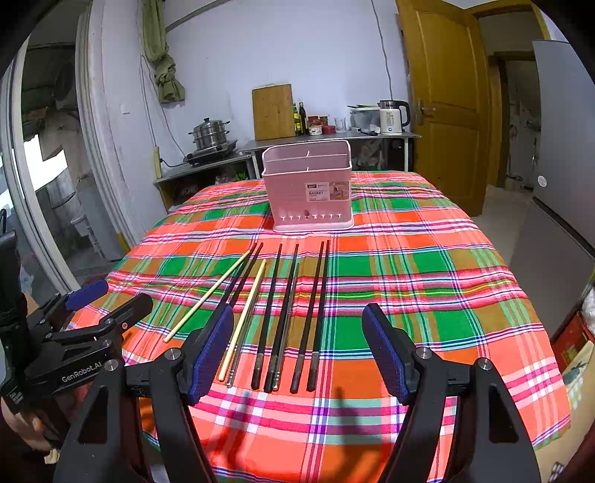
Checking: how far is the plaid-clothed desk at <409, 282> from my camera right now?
0.260 meters

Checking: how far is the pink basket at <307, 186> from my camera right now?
0.359 meters

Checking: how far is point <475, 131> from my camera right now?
1.227 meters

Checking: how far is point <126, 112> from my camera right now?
0.976 meters

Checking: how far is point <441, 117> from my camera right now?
1.203 meters

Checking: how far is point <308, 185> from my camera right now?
0.358 meters

